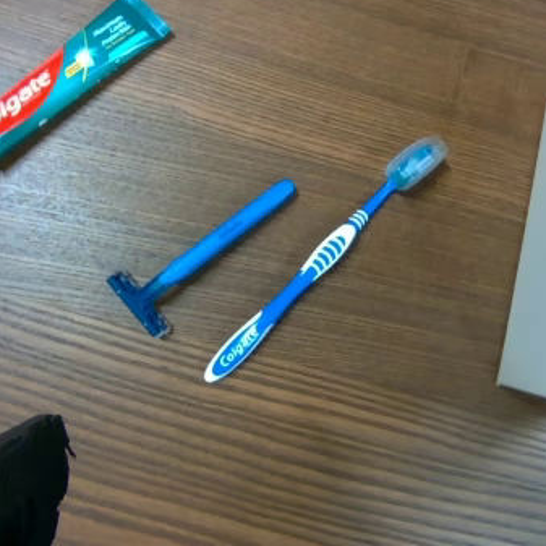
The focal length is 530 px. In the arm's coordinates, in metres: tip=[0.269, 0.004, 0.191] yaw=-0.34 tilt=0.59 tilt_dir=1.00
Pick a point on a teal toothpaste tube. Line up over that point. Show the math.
Teal toothpaste tube: at (130, 28)
Where the gripper would land: (265, 358)
Offset right in the picture ≈ -0.080 m
Offset up in the picture ≈ 0.183 m
Picture right, in the arm's axes = (cos(yaw), sin(yaw)) = (cos(-0.34), sin(-0.34)) = (0.943, -0.333)
Picture up, in the arm's axes = (-sin(yaw), cos(yaw)) = (0.333, 0.943)
Move = offset right × picture right + offset up × picture up = -0.080 × (0.943, -0.333) + 0.183 × (0.333, 0.943) = (-0.015, 0.199) m
New position = tip + move = (0.269, 0.004) + (-0.015, 0.199) = (0.254, 0.203) m
Distance to move = √((-0.015)² + 0.199²) = 0.200 m
Lined up before moving (within 0.02 m)? 0.200 ≥ 0.02, so no
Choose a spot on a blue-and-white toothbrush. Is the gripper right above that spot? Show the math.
Blue-and-white toothbrush: at (422, 157)
Where the gripper would land: (265, 358)
Offset right in the picture ≈ 0.086 m
Offset up in the picture ≈ 0.113 m
Picture right, in the arm's axes = (cos(yaw), sin(yaw)) = (cos(-0.34), sin(-0.34)) = (0.943, -0.333)
Picture up, in the arm's axes = (-sin(yaw), cos(yaw)) = (0.333, 0.943)
Move = offset right × picture right + offset up × picture up = 0.086 × (0.943, -0.333) + 0.113 × (0.333, 0.943) = (0.119, 0.078) m
New position = tip + move = (0.269, 0.004) + (0.119, 0.078) = (0.388, 0.082) m
Distance to move = √(0.119² + 0.078²) = 0.142 m
Lined up (within 0.02 m)? 0.142 ≥ 0.02, so no
